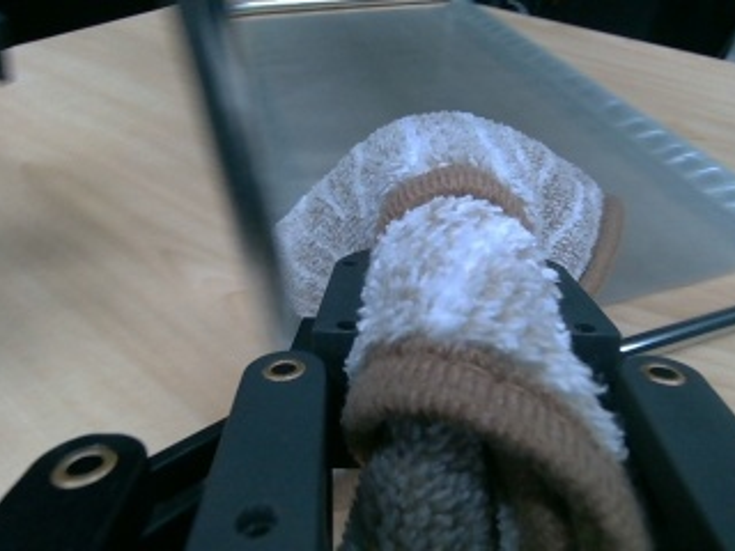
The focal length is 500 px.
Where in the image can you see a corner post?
(233, 161)

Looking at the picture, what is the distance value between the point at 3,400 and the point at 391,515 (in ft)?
0.582

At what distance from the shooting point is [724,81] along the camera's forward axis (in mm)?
394

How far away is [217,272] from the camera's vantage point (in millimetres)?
229

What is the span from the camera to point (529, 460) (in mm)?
60

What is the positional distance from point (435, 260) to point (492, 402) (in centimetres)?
2.7

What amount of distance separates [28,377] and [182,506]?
0.158 metres

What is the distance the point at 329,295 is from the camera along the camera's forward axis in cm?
9.4

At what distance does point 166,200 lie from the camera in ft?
0.889

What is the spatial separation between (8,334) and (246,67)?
278 millimetres

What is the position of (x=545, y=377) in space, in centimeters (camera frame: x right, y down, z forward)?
(2.4, 1.4, 6.6)

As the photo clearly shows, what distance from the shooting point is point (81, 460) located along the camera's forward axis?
6.2 centimetres

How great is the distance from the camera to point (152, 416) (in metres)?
0.176

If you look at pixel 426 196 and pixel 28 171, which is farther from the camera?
pixel 28 171

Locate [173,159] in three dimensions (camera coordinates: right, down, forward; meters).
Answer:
(-0.114, -0.068, 0.302)

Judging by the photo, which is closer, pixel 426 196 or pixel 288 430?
pixel 288 430

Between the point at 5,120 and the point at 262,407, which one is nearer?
the point at 262,407

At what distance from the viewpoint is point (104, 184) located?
0.931 ft
